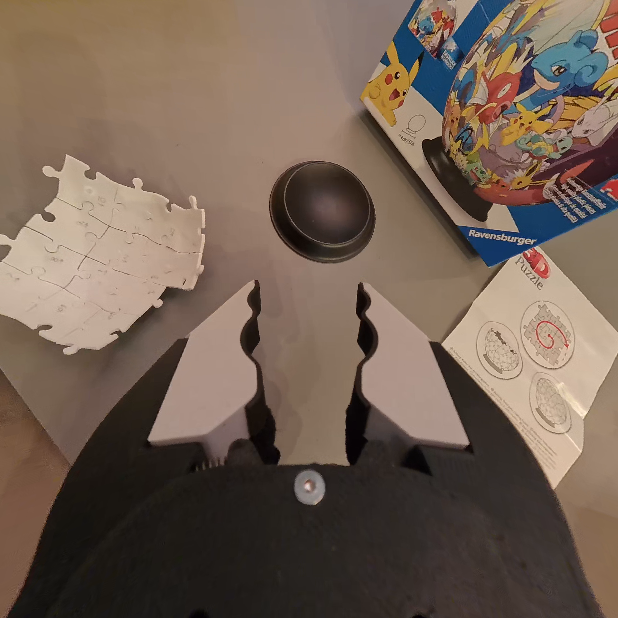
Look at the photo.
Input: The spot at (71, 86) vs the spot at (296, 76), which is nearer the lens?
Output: the spot at (71, 86)
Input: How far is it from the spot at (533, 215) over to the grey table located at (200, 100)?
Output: 27.4 centimetres
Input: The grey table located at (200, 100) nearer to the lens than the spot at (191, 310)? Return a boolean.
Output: false
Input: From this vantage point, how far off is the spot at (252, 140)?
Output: 21.6 centimetres
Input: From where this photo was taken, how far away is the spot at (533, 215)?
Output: 19.1 centimetres
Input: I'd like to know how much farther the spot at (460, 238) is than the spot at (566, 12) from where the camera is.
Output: 10.6 centimetres
